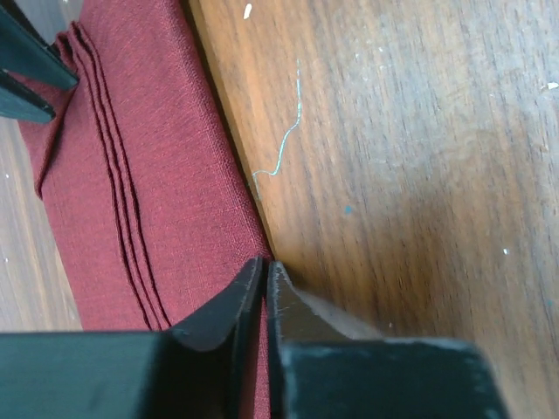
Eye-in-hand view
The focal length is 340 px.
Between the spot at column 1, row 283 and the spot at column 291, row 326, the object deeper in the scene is the spot at column 1, row 283.
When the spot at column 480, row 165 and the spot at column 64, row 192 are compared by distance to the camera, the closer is the spot at column 480, row 165.
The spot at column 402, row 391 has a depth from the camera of 0.031 meters.
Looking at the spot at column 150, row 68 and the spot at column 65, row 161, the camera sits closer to the spot at column 150, row 68.
